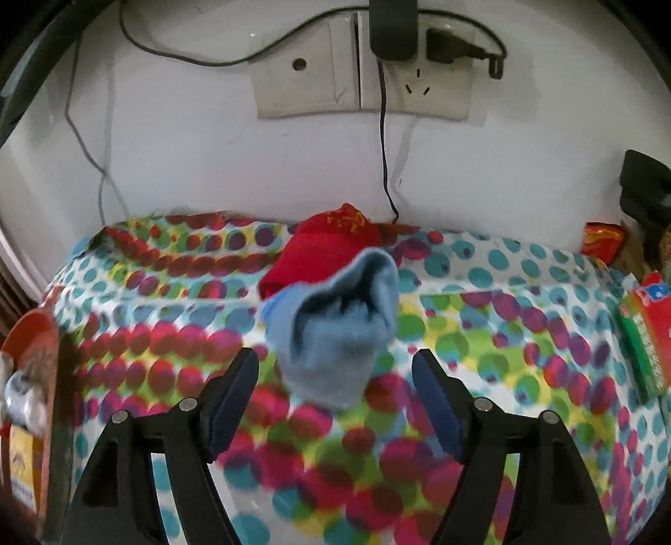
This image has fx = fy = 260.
Input: How far is the blue sock at (334, 331) to the surface at (399, 375)? (Unit: centimeters) A rough figure will do.
Output: Close to 8 cm.
Input: what is distance of the surface at (249, 88) to the camera
(Unit: centimeters) A rough figure will do.
Output: 16 cm.
Input: Now determine: the surface at (403, 454) or the blue sock at (334, 331), which is farther from the camera?
Output: Farther: the surface at (403, 454)
Input: the surface at (216, 305) vs the surface at (411, 411), which is further away
Output: That would be the surface at (216, 305).
Input: Can you tell me which is farther away, the surface at (197, 116) or the surface at (399, 375)?
Output: The farther one is the surface at (197, 116).
Input: Please compute the straight-line distance between the surface at (197, 116) and the surface at (411, 411). (Unit: centimeters) A rough figure will do.
Output: Close to 29 cm.
Input: What's the depth to the surface at (506, 334)? (Unit: centimeters) A rough figure will do.
Output: It's roughly 16 cm from the lens.
